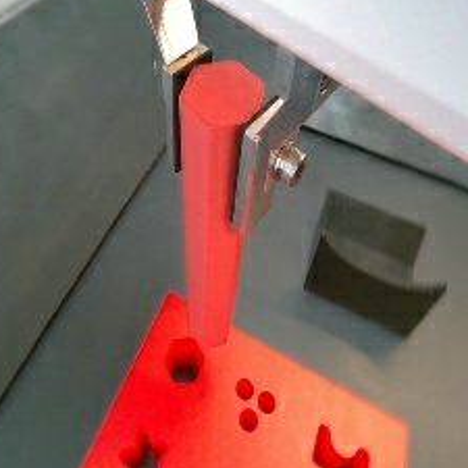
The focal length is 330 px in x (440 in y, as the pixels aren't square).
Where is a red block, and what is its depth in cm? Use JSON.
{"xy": [217, 100], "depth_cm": 11.6}
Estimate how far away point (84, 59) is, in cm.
41.2
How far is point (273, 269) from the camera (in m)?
0.407
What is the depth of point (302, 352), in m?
0.355
